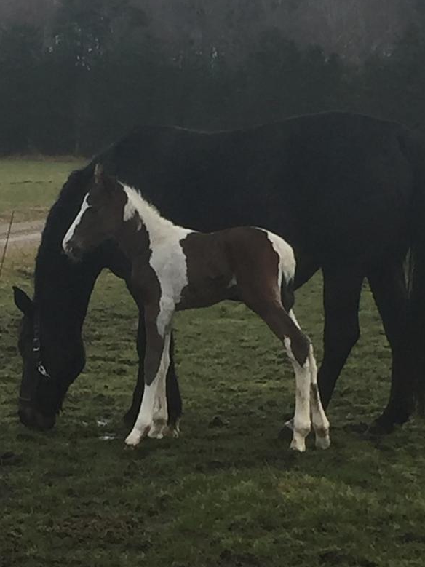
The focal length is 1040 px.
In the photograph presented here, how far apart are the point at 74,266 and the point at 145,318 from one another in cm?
84

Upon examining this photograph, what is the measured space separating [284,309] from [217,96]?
4473cm

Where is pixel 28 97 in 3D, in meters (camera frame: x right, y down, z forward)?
(-9.45, -9.56, 53.86)

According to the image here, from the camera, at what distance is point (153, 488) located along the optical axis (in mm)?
6314

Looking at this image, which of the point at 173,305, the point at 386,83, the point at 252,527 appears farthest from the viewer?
the point at 386,83

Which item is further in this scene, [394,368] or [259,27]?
[259,27]

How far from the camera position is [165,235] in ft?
23.9

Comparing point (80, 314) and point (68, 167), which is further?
point (68, 167)

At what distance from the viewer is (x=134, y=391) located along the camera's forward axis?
782cm

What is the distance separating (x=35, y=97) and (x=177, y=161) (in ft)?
156

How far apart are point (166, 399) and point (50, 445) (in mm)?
899

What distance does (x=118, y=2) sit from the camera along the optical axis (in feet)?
189

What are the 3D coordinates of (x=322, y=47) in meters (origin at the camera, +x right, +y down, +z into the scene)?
(5.42, -11.64, 52.12)

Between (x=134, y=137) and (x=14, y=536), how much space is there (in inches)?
139

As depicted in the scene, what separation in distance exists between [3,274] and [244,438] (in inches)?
398

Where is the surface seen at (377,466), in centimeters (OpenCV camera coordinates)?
(109, 121, 680)

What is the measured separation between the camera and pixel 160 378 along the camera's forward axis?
7268 millimetres

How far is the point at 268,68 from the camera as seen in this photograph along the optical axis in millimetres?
49561

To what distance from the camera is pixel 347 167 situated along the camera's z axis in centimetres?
761

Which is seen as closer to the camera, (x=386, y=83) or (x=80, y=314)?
(x=80, y=314)

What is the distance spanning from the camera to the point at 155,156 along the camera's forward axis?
7.89m

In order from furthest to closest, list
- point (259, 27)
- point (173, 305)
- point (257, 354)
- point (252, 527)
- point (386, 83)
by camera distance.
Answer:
point (259, 27), point (386, 83), point (257, 354), point (173, 305), point (252, 527)

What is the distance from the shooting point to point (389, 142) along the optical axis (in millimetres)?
7701
